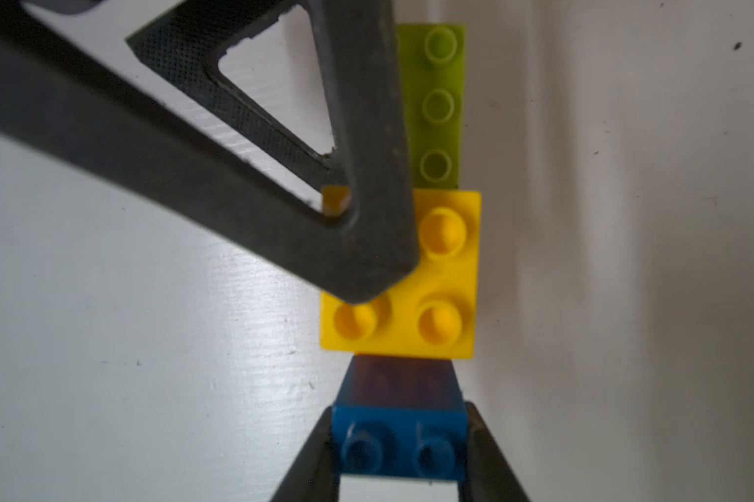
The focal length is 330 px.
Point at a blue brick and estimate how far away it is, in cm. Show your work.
Position in the image: (400, 416)
Opposite edges: (333, 413), (466, 421)
Size in pixels = √((466 - 333)² + (421 - 413)²) = 133 px
True size ≈ 3.0 cm
Depth = focal length · true size / size in pixels = 330 · 3.0 / 133 = 7.4 cm
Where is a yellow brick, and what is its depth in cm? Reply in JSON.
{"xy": [417, 321], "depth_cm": 7.0}
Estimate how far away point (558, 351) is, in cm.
16.6
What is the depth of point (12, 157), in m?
0.168
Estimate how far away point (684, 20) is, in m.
0.154
